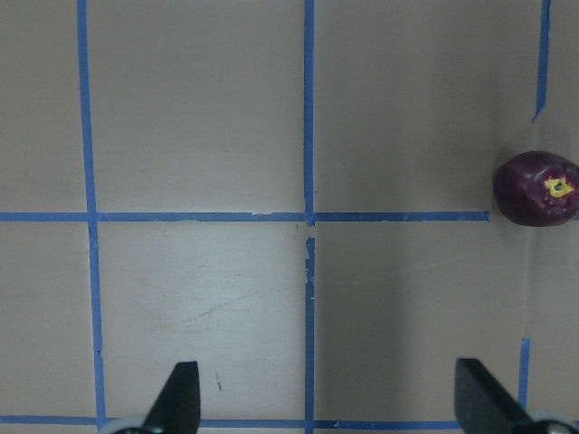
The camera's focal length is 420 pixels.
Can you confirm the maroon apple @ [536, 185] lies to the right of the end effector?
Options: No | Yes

Yes

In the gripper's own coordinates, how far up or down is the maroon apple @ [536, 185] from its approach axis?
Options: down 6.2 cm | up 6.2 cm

up 6.2 cm

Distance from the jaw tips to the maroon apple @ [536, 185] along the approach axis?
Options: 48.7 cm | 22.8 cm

22.8 cm

